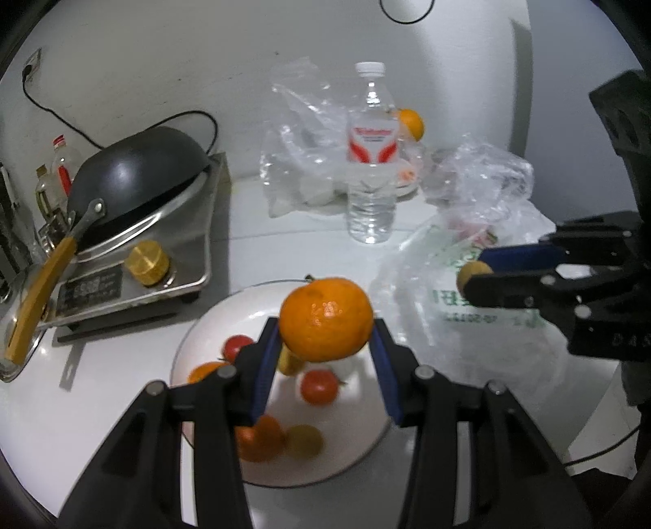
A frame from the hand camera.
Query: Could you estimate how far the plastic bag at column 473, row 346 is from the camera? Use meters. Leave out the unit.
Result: 0.194
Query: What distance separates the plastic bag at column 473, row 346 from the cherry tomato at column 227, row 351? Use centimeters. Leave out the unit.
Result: 21.8
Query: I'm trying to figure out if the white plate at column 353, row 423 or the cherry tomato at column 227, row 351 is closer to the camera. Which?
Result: white plate
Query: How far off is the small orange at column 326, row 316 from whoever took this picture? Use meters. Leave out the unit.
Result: 0.098
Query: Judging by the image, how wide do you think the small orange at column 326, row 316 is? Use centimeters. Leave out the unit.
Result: 4.1
